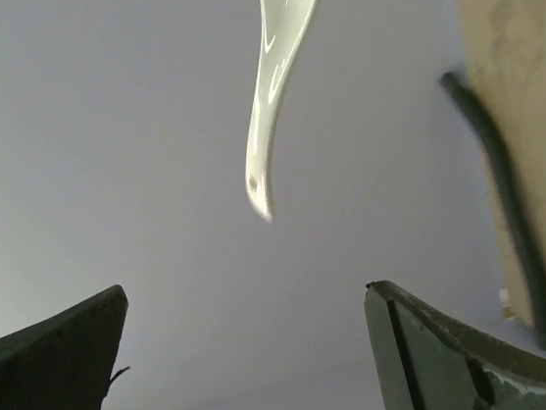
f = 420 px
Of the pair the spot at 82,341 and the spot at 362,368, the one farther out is the spot at 362,368.
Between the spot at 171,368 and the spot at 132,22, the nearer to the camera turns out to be the spot at 132,22.
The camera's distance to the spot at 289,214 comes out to 25 in.
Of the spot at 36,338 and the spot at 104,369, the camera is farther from the spot at 104,369.
